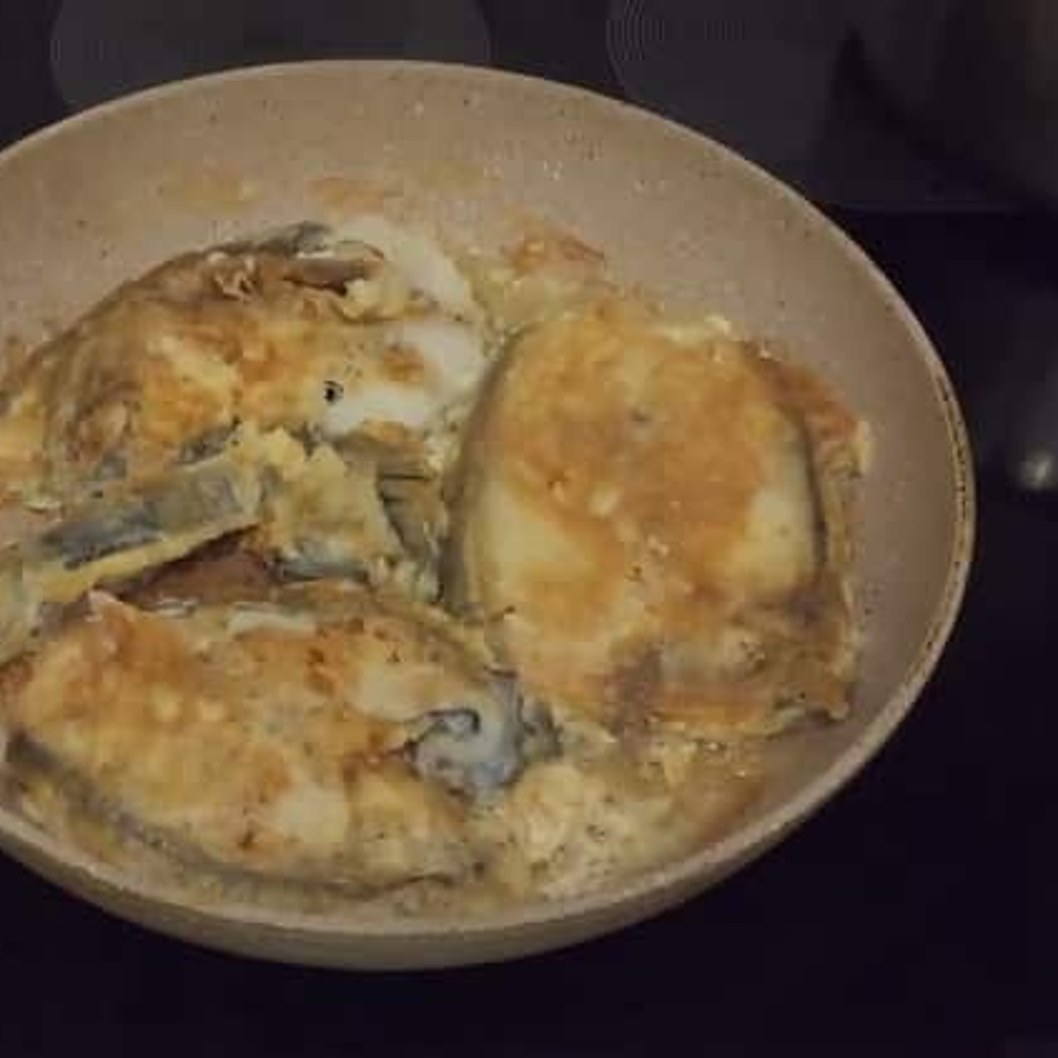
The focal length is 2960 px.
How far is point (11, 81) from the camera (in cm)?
91.5
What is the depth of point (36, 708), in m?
0.695
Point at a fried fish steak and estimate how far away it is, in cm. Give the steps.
Location: (274, 735)
Endpoints: (3, 705), (545, 750)
Size in pixels = √((545 - 3)² + (750 - 705)²) = 544 px
True size ≈ 12.6 cm
Depth = focal length · true size / size in pixels = 2960 · 12.6 / 544 = 68.6 cm
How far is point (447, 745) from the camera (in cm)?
69.7
